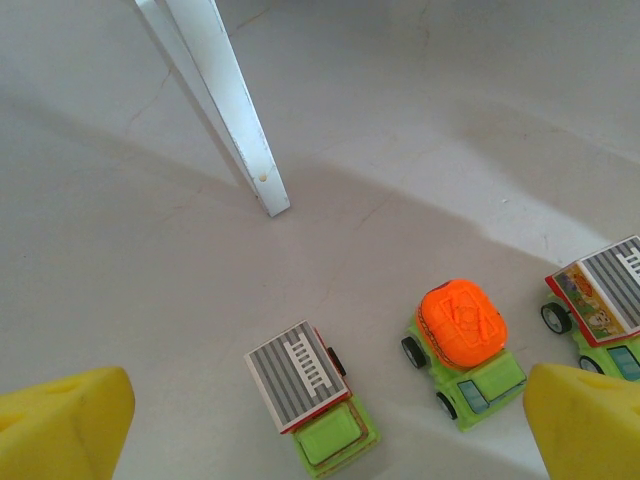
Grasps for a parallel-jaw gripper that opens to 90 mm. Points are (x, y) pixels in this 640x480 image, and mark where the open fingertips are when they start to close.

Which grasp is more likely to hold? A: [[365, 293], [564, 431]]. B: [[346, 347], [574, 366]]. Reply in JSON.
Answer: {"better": "A", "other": "blocked"}

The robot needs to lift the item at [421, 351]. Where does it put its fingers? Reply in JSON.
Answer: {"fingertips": [[399, 392], [510, 320]]}

